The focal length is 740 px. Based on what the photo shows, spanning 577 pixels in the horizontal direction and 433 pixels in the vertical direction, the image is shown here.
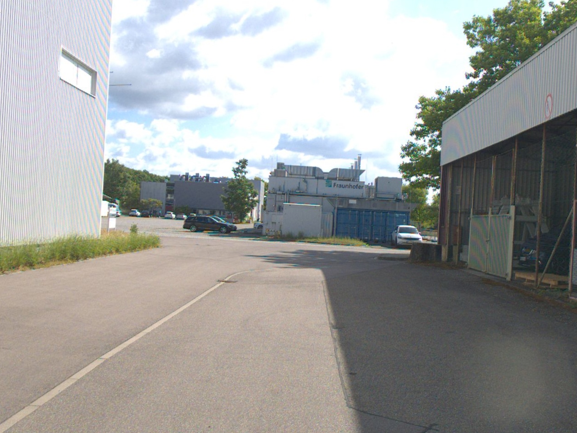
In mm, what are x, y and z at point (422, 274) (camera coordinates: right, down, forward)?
(4102, 1699, 22479)

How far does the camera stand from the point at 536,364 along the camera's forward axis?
825cm

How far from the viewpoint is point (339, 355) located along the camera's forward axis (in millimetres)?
8470

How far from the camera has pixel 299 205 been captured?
2329 inches

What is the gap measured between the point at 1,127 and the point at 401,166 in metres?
24.5

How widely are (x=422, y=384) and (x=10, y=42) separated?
18379 millimetres

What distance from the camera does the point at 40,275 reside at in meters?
16.6

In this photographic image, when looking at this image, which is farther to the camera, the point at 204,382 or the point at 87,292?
the point at 87,292

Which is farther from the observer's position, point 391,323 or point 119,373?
point 391,323

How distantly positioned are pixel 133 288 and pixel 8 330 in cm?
623

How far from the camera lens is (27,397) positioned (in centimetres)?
628

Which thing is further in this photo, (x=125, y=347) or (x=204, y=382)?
(x=125, y=347)

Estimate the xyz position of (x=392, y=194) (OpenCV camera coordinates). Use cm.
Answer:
(926, -181, 6548)

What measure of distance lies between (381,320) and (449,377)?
4170 mm

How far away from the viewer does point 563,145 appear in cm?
3094

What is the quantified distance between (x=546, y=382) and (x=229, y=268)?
1670cm

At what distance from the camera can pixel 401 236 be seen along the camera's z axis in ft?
177

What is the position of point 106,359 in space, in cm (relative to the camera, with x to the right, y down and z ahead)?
(-195, 147, 802)

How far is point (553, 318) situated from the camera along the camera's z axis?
41.3ft

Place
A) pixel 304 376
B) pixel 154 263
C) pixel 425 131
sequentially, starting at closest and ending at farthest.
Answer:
1. pixel 304 376
2. pixel 154 263
3. pixel 425 131

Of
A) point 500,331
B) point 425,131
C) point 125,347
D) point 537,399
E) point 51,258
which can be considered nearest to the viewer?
point 537,399

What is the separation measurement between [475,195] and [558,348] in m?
17.0

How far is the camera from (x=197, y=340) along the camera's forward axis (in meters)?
9.47
